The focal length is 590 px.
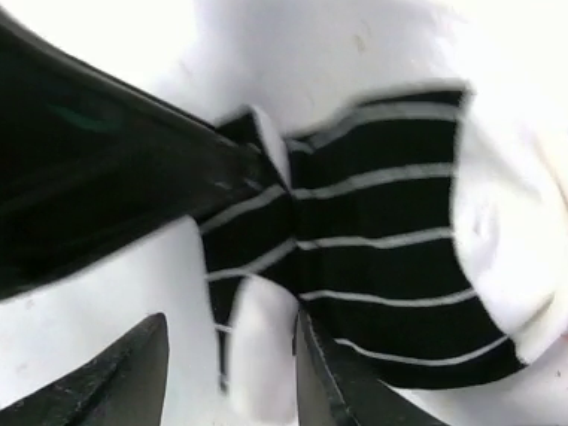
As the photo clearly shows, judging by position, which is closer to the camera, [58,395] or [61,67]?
[58,395]

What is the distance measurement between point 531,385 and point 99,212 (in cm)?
12.6

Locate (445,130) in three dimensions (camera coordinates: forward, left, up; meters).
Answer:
(0.162, -0.043, 0.022)

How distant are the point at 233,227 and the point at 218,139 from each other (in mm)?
28

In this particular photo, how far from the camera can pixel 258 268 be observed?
0.182 metres

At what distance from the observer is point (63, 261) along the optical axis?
0.155 meters

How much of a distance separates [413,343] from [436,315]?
11 mm

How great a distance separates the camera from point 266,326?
18.1 centimetres

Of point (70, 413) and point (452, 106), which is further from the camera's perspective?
point (452, 106)

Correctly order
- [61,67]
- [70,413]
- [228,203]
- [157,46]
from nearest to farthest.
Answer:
[70,413] → [61,67] → [228,203] → [157,46]

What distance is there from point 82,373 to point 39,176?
68 millimetres

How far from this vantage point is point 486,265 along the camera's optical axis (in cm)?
15.5

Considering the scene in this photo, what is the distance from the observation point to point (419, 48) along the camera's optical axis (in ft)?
0.575

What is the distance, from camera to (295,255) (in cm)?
18.8

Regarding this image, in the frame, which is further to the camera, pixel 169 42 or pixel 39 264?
pixel 169 42

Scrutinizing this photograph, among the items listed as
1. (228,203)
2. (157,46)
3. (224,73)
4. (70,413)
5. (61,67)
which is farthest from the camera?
(157,46)

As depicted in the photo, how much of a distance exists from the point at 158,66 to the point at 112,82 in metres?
0.091

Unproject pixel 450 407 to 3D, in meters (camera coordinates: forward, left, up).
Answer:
(0.170, -0.049, -0.057)

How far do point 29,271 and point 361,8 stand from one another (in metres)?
0.125

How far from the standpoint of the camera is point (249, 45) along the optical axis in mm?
214

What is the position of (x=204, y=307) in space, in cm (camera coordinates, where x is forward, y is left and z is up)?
(22.9, 3.1, -3.7)

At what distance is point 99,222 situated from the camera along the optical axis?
0.528 ft

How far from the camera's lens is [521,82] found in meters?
0.159
